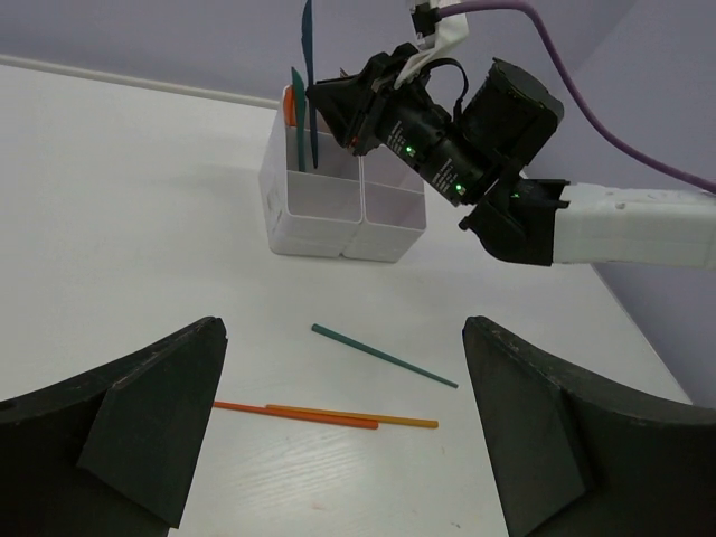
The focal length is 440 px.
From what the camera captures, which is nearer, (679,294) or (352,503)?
(352,503)

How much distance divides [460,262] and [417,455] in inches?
12.49

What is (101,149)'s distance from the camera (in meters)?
0.514

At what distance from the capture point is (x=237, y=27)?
62.1 centimetres

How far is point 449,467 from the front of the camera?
458mm

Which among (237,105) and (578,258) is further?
(237,105)

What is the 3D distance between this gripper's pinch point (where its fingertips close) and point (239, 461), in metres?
0.287

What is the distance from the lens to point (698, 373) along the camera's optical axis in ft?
2.432

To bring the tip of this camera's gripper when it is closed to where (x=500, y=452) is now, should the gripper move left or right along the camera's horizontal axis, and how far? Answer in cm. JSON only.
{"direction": "right", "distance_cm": 4.3}

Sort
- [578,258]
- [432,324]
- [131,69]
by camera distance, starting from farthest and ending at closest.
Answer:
1. [131,69]
2. [432,324]
3. [578,258]

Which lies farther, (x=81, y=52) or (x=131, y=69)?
(x=131, y=69)

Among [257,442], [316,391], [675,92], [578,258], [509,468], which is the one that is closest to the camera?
[509,468]

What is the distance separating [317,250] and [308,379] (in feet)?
0.554

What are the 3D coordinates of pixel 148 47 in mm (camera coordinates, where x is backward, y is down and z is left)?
(-603, -317, 297)

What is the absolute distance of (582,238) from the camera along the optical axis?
360 mm

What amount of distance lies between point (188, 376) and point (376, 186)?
0.445 metres

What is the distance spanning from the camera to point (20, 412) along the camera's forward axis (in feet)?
0.226

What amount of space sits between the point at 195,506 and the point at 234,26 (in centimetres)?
60.6

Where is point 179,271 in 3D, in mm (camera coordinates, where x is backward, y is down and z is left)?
(-463, -4, 193)

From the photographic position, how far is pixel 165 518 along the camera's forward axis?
10.5 centimetres

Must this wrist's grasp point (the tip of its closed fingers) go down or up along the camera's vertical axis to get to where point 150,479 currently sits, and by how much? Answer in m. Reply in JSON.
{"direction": "down", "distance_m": 0.030}

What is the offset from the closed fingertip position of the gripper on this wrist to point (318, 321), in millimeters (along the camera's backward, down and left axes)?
(-351, 37, 43)

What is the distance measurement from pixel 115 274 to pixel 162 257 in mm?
49

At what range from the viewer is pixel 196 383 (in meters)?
0.124

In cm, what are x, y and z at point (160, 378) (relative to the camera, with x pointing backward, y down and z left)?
(-10.3, 2.4, 4.7)

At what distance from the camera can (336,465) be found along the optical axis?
40.9cm

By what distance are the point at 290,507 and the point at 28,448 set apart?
35.5 centimetres
